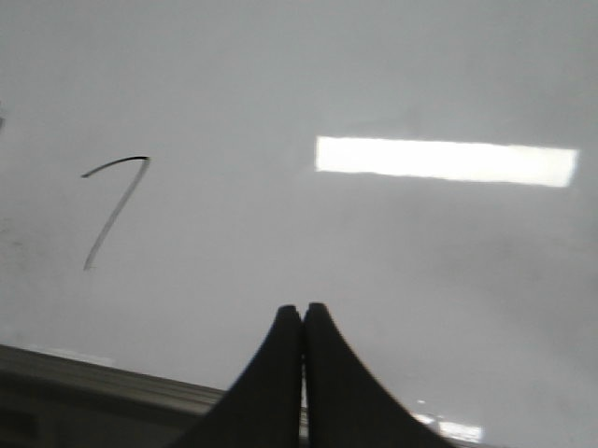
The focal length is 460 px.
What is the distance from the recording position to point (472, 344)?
302mm

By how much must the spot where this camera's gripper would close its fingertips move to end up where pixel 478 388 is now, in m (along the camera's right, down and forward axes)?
(0.111, 0.079, 0.175)

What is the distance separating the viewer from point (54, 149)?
41.7cm

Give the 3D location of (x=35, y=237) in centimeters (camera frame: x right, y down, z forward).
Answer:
(-22.5, 2.0, 38.8)

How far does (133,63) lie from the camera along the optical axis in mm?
441

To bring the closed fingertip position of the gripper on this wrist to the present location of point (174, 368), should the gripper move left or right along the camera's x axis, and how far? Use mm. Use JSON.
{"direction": "left", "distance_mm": 93}

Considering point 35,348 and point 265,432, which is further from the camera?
point 35,348

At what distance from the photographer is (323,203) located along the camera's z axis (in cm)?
35.7

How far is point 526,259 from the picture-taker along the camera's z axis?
31.7 centimetres

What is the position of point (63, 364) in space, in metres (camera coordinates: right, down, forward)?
(-0.177, 0.111, 0.342)

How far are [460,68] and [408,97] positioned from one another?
5.0 centimetres

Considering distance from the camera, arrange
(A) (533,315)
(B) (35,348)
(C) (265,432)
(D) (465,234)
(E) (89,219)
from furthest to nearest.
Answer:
(E) (89,219) > (B) (35,348) > (D) (465,234) > (A) (533,315) > (C) (265,432)

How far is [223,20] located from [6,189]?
25.2cm

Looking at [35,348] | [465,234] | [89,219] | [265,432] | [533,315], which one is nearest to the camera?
[265,432]

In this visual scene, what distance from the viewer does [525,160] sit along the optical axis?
0.344 meters

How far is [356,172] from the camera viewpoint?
0.362m

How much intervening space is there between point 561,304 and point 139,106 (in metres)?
0.375

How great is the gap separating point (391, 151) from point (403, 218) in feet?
0.189

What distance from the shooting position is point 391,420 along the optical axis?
6.7 centimetres

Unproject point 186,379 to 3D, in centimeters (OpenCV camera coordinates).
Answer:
(-8.2, 11.7, 32.6)

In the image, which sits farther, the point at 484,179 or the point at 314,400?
the point at 484,179

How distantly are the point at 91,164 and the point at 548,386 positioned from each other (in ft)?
1.279

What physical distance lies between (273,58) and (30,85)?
240mm

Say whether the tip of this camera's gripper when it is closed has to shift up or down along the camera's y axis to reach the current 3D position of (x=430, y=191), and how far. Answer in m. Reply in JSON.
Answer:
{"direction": "up", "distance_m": 0.049}

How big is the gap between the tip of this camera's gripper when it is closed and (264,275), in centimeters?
22.9

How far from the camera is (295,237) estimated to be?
13.81 inches

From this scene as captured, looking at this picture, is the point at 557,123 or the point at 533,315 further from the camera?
the point at 557,123
